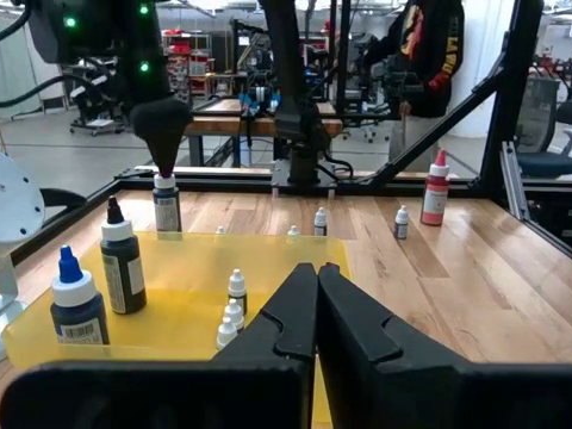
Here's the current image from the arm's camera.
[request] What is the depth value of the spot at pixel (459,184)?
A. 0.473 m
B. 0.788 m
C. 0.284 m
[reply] B
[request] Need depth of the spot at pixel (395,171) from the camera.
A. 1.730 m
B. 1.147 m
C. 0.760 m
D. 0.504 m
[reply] C
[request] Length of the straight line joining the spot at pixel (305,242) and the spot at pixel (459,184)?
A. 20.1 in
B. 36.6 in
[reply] A
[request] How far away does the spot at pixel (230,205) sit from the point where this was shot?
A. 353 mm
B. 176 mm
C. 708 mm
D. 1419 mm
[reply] C
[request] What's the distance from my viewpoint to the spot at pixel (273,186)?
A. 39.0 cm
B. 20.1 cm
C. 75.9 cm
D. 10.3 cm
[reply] C
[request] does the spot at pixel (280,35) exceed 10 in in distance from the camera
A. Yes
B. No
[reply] A
